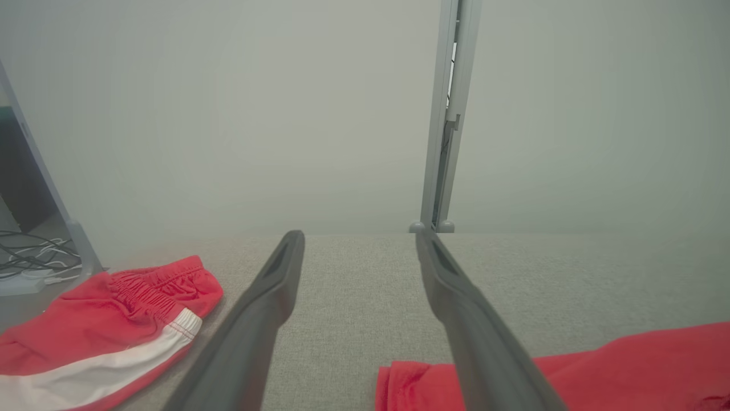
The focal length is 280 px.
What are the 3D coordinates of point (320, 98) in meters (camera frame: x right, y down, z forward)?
(-0.096, -0.255, 0.590)

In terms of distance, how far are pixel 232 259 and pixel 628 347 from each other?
1.384 feet

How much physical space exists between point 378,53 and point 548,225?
0.59m

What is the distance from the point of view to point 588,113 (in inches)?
23.21

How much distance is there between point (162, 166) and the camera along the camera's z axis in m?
0.67

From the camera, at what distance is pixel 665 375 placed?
0.19 metres

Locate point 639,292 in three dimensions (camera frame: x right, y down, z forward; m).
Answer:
(0.297, 0.080, 0.292)

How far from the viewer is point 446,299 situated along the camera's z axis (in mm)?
77

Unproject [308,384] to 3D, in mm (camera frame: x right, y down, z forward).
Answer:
(-43, 124, 208)

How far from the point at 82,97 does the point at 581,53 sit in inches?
42.28

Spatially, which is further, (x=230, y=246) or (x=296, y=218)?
(x=296, y=218)

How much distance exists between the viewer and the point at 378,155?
2.110 feet

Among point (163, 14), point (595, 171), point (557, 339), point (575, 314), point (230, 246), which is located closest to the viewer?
point (557, 339)

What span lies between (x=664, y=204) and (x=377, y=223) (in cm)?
72.8

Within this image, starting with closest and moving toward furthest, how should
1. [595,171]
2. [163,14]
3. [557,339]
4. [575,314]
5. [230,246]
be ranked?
[557,339] → [575,314] → [230,246] → [163,14] → [595,171]

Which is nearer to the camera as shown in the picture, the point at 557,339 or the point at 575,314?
the point at 557,339

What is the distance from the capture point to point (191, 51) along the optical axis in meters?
0.55

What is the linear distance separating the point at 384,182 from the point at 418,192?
0.09m

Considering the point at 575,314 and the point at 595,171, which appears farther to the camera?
the point at 595,171

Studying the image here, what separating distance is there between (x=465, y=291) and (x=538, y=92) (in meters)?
0.67

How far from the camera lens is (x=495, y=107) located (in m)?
0.60

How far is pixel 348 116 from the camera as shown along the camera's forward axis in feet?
1.99

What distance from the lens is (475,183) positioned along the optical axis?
0.68m
